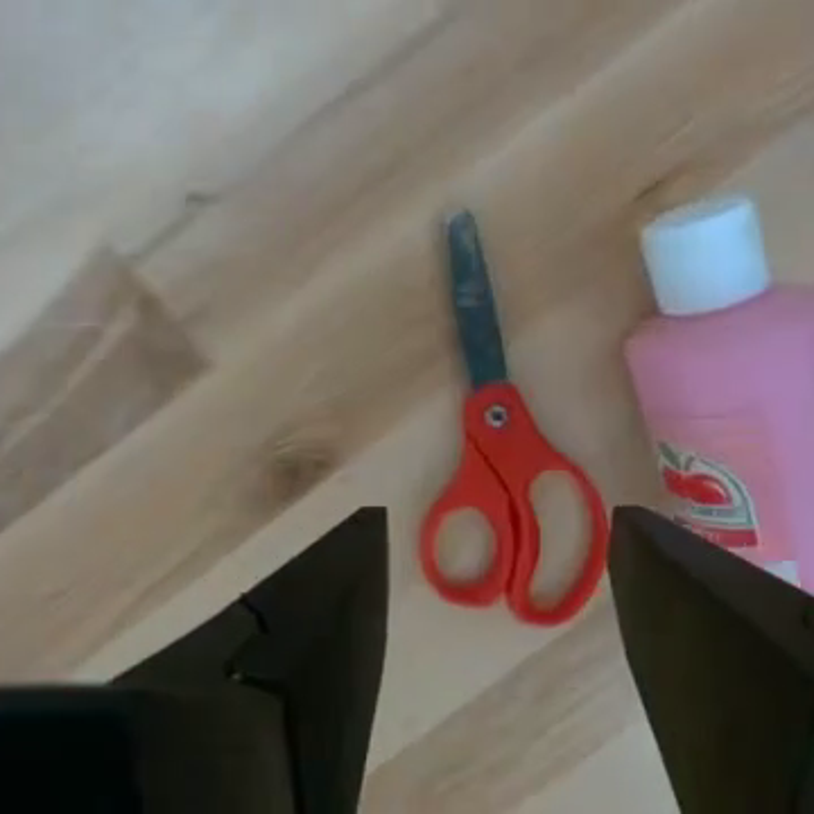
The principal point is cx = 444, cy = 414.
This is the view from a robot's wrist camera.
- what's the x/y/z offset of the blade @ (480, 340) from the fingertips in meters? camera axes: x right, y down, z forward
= (0.000, -0.039, 0.090)
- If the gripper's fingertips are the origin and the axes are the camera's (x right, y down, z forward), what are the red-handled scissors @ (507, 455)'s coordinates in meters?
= (0.008, -0.007, 0.101)
